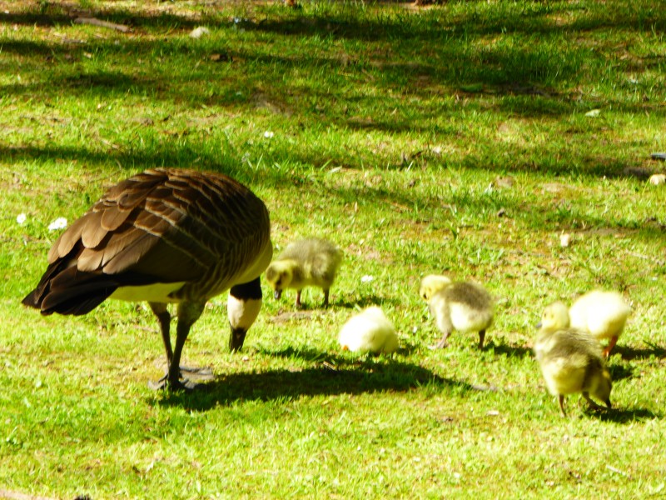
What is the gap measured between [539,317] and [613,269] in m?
1.82

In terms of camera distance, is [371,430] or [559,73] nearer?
[371,430]

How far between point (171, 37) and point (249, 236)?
12922 millimetres

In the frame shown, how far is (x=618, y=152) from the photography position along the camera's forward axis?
20.4m

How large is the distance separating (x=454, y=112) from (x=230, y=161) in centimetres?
348

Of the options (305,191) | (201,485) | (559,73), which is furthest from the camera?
(559,73)

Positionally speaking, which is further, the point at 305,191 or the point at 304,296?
the point at 305,191

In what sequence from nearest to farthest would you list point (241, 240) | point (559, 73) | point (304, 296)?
1. point (241, 240)
2. point (304, 296)
3. point (559, 73)

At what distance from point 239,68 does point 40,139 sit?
12.5 feet

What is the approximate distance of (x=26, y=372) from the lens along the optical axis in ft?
39.1

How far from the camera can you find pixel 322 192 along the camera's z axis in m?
18.7

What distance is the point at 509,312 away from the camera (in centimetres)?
1470

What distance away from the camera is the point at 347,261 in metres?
16.4

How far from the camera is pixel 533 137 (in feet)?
68.7

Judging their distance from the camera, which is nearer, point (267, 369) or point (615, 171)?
point (267, 369)

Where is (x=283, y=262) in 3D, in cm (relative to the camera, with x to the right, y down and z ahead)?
(-37, 9, 1473)

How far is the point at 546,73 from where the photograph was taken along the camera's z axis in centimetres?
2362

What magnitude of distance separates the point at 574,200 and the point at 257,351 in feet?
19.8

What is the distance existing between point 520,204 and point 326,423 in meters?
7.67

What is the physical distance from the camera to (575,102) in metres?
22.4

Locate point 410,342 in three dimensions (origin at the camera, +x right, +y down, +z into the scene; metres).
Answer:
(0.54, 0.64, 13.78)

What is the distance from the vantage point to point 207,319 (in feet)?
47.3

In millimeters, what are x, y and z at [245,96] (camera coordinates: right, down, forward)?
(-983, -1719, 22125)
